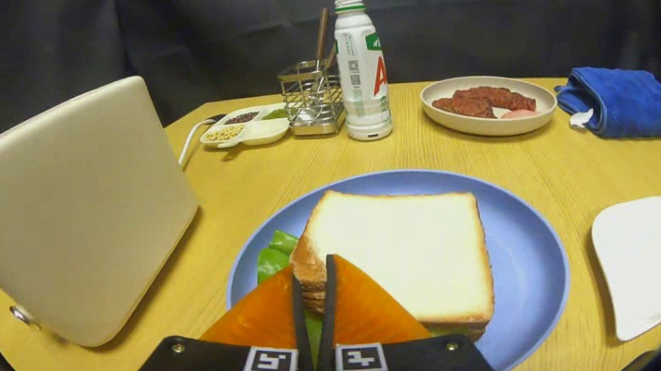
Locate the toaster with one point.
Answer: (x=69, y=221)
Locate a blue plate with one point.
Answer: (x=532, y=257)
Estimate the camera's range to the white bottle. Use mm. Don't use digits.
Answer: Three hundred forty-nine millimetres
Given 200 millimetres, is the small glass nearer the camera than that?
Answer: Not visible
